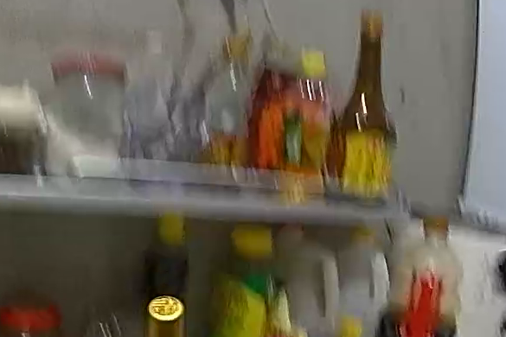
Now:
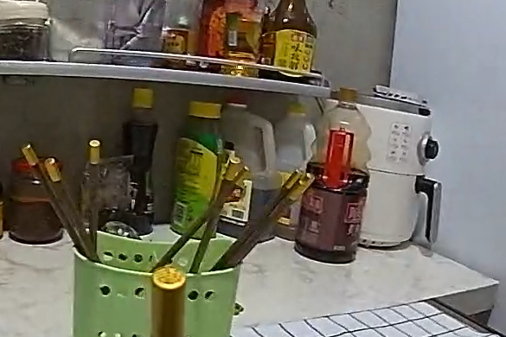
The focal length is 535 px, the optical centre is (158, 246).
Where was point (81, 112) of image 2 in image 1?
[91, 239]
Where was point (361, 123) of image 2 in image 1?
[452, 261]
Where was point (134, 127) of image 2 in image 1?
[159, 260]
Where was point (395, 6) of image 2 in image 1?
[470, 95]
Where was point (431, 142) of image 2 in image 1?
out of view
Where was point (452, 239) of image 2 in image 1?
out of view
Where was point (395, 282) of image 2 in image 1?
out of view
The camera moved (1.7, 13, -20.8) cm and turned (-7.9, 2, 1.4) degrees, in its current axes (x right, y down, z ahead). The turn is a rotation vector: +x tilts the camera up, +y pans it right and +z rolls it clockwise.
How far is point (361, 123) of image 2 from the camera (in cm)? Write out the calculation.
Match in image 1: (452, 261)
Lens distortion: too large to triangulate
Depth ≈ 83.2 cm
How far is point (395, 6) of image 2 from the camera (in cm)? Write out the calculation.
Match in image 1: (470, 95)
Lens distortion: too large to triangulate
Depth ≈ 105.8 cm
